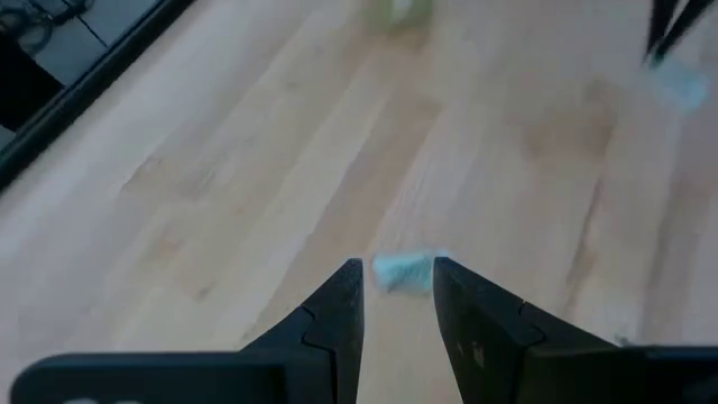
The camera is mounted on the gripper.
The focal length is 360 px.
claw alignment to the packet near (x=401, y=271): Right by 1.8cm, then down by 8.0cm
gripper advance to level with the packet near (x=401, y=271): 13.7cm
